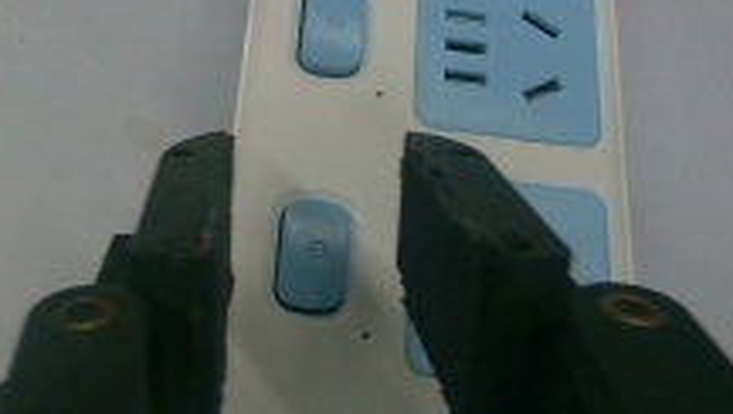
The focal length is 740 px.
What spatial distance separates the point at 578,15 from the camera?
0.477 ft

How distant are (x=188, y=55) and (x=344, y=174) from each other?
0.055 metres

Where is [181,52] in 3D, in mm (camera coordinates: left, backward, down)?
(41, -159, -34)

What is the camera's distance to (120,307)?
0.223 ft

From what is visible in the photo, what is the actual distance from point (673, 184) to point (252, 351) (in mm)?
106

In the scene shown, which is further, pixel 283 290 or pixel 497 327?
pixel 283 290

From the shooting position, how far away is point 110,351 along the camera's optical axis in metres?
0.063

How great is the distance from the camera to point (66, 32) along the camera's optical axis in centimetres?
15.5

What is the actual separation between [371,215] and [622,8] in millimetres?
98

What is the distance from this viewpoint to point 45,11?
15.5 centimetres

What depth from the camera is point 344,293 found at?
0.398 ft

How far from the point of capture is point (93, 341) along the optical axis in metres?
0.064

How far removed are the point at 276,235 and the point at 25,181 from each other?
2.37 inches

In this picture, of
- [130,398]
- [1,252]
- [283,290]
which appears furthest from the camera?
[1,252]

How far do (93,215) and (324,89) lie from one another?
0.055 metres

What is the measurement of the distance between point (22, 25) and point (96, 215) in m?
0.048

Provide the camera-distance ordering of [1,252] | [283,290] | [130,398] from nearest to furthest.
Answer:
[130,398] → [283,290] → [1,252]

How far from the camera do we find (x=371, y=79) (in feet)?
0.437

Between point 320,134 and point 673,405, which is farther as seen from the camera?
point 320,134

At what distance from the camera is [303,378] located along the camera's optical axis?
11.7 cm

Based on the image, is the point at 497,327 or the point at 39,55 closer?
the point at 497,327

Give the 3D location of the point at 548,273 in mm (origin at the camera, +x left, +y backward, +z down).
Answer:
(-17, -75, 6)

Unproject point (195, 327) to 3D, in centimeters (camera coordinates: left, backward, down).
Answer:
(1.7, -7.2, 1.2)
